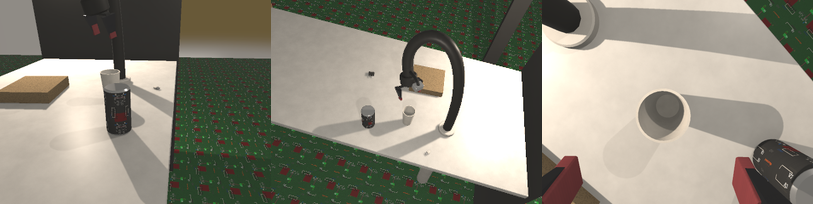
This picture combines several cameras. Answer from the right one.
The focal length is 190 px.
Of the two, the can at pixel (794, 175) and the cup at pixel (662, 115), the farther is the cup.
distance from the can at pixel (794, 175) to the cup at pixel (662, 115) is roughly 20.3 centimetres
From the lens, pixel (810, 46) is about 110.1 centimetres away.
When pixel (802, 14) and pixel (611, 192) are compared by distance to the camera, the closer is pixel (611, 192).
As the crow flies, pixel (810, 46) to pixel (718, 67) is 105.9 centimetres.
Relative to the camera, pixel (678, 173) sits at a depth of 34.8 centimetres.
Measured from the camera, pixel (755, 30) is 32.3 centimetres away.
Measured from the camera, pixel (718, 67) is 32.9 centimetres away.
